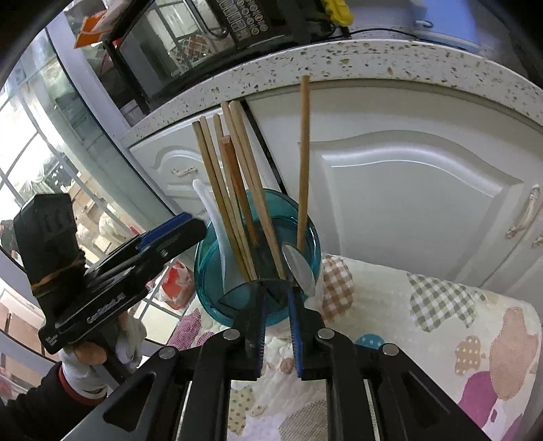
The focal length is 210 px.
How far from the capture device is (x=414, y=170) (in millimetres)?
204

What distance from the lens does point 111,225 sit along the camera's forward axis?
1.018m

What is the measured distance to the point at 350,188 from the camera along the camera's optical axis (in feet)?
0.952

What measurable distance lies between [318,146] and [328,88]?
91mm

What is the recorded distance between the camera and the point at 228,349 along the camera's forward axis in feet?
0.236

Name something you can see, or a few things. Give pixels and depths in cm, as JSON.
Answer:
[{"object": "teal plastic cup", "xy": [217, 302], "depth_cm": 17.9}, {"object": "metal spoon", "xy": [299, 268], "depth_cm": 12.6}, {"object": "white spoon", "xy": [210, 210], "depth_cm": 19.4}, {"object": "cloth", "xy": [441, 322], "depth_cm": 17.5}]

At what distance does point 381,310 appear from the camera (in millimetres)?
218

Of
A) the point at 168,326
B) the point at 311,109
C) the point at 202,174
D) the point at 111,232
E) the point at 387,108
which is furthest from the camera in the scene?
the point at 111,232

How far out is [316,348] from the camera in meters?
0.076

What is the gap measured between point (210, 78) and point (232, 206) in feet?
0.593

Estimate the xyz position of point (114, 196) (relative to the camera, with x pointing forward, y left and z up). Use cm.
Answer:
(51.5, 50.9, 14.1)

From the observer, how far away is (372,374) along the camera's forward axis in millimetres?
61

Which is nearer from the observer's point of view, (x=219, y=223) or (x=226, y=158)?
(x=226, y=158)

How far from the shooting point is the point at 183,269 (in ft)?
2.833

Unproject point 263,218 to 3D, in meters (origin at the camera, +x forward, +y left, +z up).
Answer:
(0.201, 0.010, 0.021)

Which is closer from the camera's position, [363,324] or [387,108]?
[387,108]

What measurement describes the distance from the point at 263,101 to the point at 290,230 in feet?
0.567
